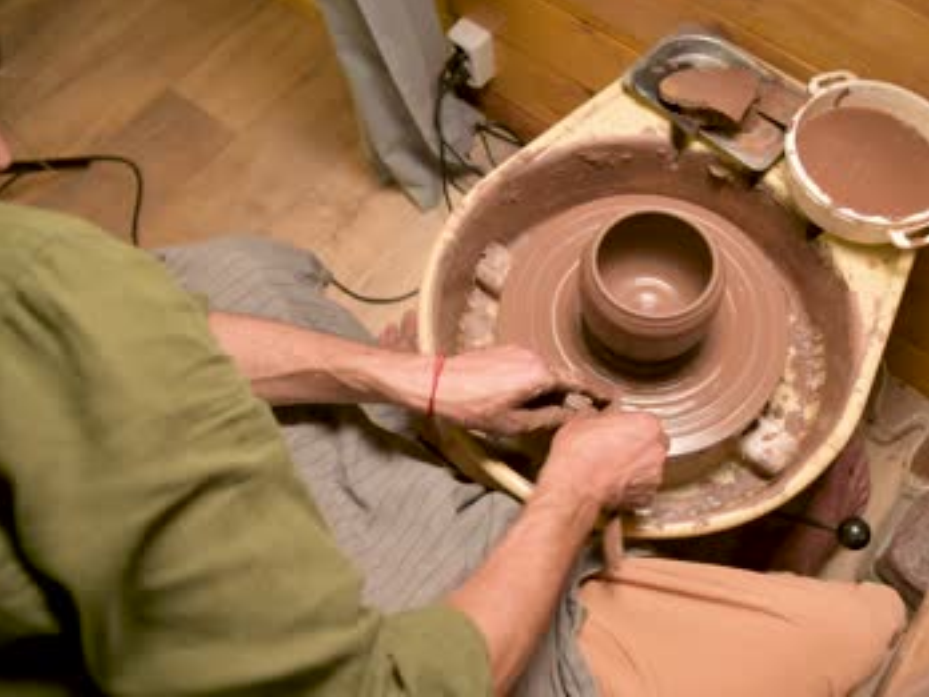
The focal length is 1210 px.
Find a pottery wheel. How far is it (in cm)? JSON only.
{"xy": [703, 372], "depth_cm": 130.0}
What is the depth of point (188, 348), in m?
0.797
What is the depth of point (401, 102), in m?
1.649
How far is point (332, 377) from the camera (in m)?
1.167
